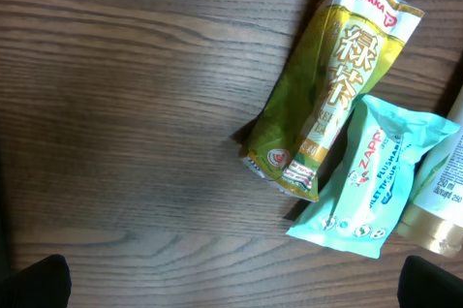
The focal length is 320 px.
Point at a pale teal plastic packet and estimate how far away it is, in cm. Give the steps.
Location: (347, 223)
Edge pixels: (336, 248), (410, 111)
Size in the image = sqrt((410 - 336)**2 + (248 - 111)**2) = 156 px
True size ~ 11.5 cm
Depth = focal length * true size / size in the image = 320 * 11.5 / 156 = 23.6 cm
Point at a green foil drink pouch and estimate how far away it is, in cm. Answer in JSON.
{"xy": [364, 23], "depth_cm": 17.1}
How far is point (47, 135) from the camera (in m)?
0.221
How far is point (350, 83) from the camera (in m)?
0.171
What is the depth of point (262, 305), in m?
0.282
